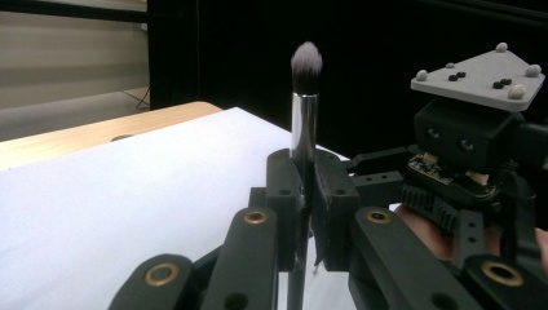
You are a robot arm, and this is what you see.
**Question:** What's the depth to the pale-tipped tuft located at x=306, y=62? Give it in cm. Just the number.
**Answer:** 8.2

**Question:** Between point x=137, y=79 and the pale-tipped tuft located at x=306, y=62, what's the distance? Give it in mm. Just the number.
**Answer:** 1875

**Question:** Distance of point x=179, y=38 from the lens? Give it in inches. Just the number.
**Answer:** 50.9

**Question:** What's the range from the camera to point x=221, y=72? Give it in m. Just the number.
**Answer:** 1.360

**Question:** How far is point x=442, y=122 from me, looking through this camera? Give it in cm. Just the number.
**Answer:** 16.1

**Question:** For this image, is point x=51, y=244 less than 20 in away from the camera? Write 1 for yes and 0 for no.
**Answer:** 1

